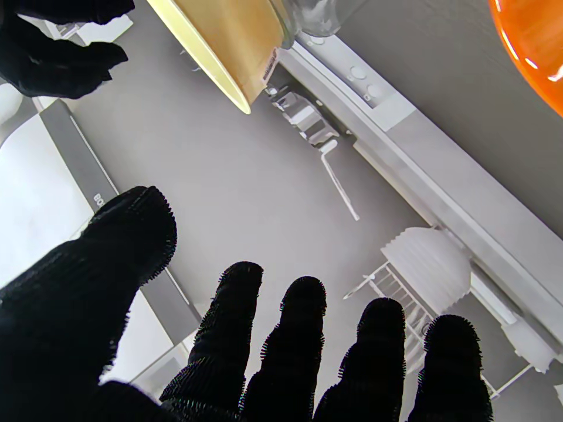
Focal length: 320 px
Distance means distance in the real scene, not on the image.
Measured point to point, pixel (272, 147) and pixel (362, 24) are 202mm apart.
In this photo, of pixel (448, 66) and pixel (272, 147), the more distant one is pixel (272, 147).
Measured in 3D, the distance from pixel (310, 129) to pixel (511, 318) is 360mm.
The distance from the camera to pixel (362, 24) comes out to 441mm.
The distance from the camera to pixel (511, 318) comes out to 392mm.
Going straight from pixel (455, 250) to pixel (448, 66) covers 218mm.
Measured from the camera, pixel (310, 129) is 496mm away.
